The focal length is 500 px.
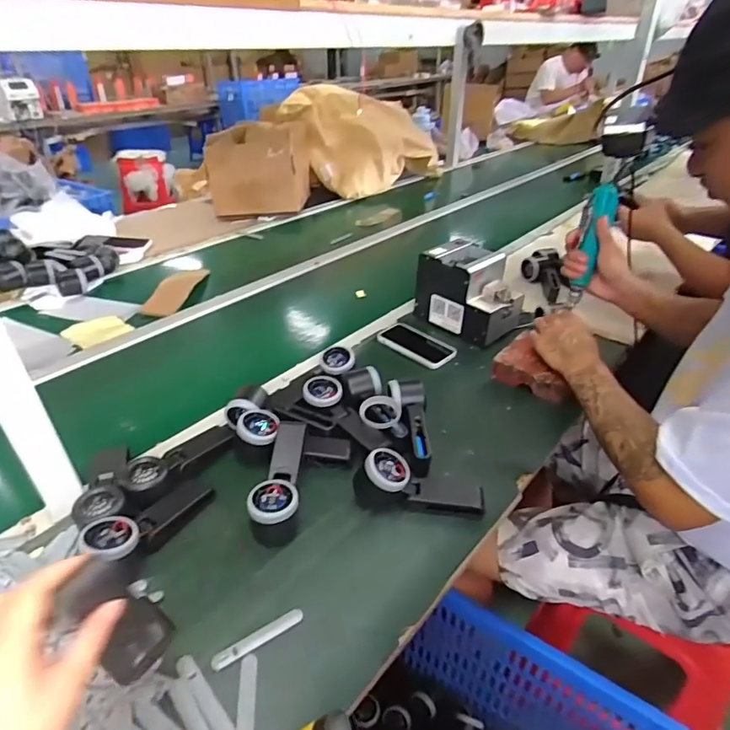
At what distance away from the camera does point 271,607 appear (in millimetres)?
533

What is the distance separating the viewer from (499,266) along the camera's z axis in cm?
98.2

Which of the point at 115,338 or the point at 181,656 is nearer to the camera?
the point at 181,656

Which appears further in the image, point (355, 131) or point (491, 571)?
point (355, 131)

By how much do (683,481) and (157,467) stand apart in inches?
25.01

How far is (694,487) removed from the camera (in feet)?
1.881

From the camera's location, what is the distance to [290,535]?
616 millimetres

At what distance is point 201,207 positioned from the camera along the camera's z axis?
177.9 cm

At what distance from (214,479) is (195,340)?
1.551ft

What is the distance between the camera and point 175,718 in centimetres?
44.4

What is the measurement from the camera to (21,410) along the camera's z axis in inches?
21.15

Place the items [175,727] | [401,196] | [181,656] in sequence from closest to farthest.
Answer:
[175,727], [181,656], [401,196]

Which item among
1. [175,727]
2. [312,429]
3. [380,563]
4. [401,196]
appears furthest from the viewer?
[401,196]

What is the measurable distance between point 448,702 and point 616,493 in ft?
1.819

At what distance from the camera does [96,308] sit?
1166 mm

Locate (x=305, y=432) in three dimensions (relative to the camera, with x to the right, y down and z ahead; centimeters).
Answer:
(-8.3, 9.4, 69.5)

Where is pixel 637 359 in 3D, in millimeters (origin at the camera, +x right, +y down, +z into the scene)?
(488, -10, 895)

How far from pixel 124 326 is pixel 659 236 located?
50.14 inches

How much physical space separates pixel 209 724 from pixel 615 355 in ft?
2.862

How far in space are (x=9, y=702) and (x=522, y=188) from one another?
103.09 inches

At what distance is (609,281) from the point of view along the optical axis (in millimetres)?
942

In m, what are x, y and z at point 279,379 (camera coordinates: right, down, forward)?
(-0.152, 0.026, 0.889)

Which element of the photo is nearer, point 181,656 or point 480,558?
point 181,656
